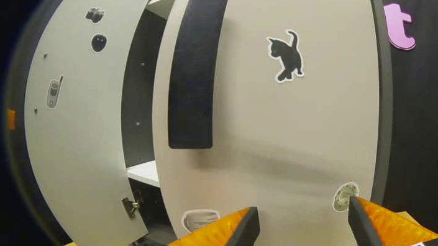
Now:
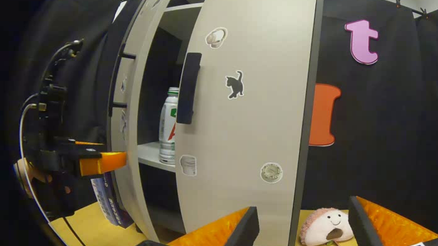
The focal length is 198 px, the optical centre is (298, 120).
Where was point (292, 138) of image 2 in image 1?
[372, 138]
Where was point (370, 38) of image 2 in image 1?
[404, 22]
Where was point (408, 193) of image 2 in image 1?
out of view
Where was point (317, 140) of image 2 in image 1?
hidden
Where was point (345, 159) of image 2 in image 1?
[394, 157]
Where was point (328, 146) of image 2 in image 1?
hidden
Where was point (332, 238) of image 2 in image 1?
out of view
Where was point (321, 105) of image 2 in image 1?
hidden
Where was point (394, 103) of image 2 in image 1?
out of view
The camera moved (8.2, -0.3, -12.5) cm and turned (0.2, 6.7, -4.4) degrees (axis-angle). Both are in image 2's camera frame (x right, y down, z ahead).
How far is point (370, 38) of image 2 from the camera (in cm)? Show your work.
Match in image 1: (404, 22)
Lens distortion: too large to triangulate
Depth ≈ 100.4 cm
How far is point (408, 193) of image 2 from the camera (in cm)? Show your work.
Match in image 1: out of view, so can't triangulate
Depth ≈ 99.5 cm
